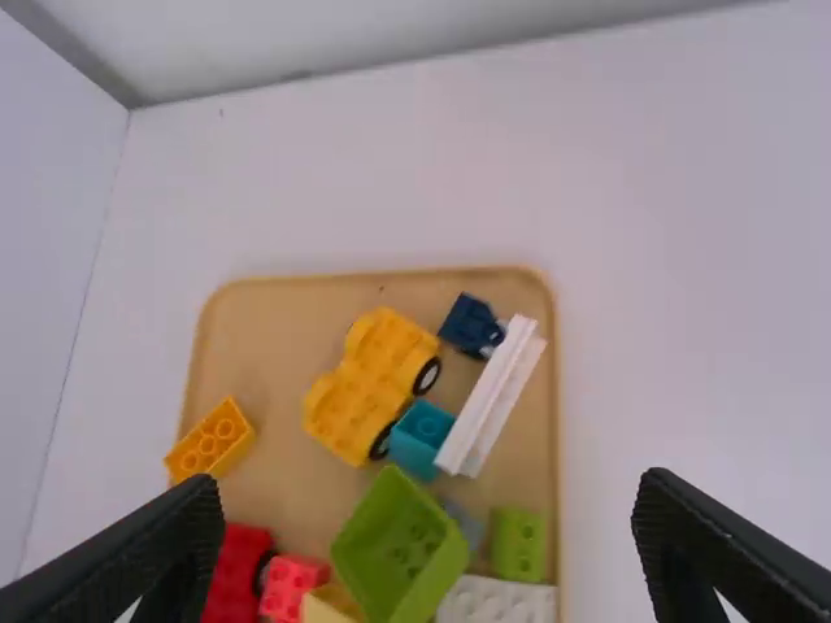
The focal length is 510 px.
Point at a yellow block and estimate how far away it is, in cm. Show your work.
Pixel: (221, 440)
Endpoints: (174, 482), (244, 418)
Apparent size = √((244 - 174)² + (482 - 418)²) = 95 px
Real size ≈ 6.4 cm
Depth = focal length · real size / apparent size = 510 · 6.4 / 95 = 34.4 cm
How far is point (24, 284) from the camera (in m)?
0.40
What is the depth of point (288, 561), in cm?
30.5
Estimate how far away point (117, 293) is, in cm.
44.4
